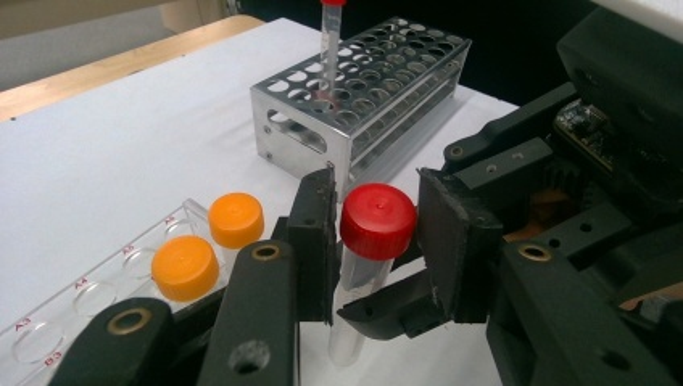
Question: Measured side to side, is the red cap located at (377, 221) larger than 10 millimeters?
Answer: Yes.

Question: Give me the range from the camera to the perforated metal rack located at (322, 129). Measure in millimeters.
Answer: 266 millimeters.

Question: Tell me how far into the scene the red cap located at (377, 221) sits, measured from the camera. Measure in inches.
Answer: 3.7 inches.

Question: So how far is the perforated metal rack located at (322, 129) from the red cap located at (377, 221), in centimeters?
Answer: 18.1 centimeters.

